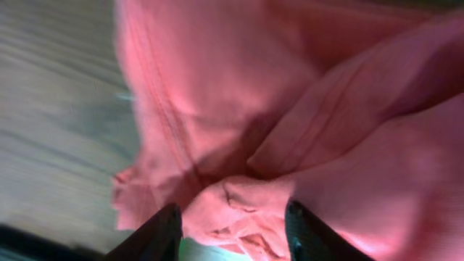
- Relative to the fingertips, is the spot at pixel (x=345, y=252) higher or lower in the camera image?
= lower
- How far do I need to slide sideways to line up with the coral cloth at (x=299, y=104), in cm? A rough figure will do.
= 3 to the right
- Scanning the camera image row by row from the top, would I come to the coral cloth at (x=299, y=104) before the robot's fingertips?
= yes
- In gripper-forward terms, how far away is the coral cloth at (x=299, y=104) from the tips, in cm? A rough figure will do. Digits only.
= 3
